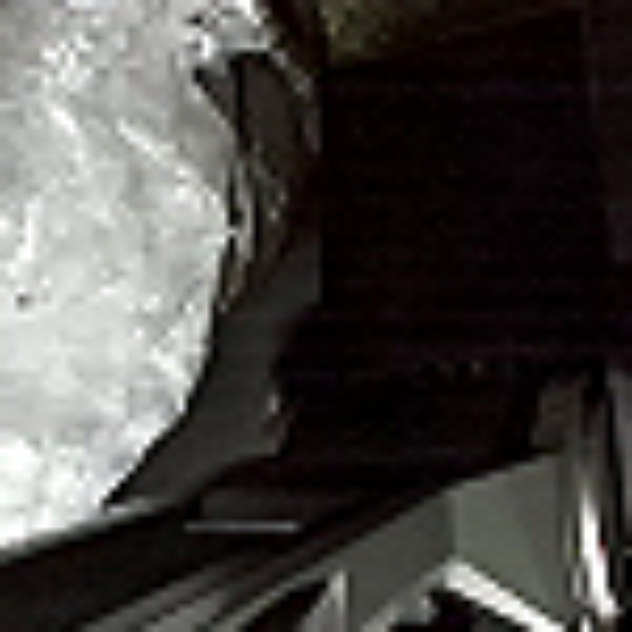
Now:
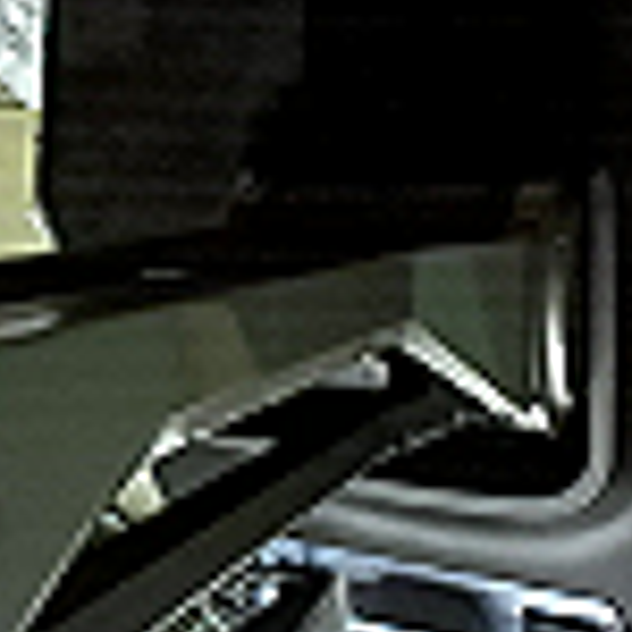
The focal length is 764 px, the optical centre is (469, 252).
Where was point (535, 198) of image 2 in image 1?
[559, 403]
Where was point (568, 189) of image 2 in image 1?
[593, 384]
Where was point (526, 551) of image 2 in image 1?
out of view
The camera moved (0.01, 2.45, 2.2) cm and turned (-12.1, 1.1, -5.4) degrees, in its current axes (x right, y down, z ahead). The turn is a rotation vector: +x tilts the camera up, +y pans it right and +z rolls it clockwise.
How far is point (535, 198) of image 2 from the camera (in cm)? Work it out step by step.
Same point in image 1: (559, 403)
Lens distortion: small
Corrected for the turn = (559, 403) rotated by (12.1, -1.1, 5.4) degrees = (536, 247)
Disparity in y = 247 - 198 = 49 px
Pixels from centre = 247 - 252 = -5 px
Depth = (focal length × move down - pixels from centre × move ahead) / disparity = (764 × 2.45 - (-5) × 2.2) / 49 = (1871.8 - (-11)) / 49 = 1882.8 / 49 = 38.4 cm
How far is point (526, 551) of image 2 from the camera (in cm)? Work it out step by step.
Same point in image 1: out of view, so can't triangulate
Depth ≈ 42.7 cm
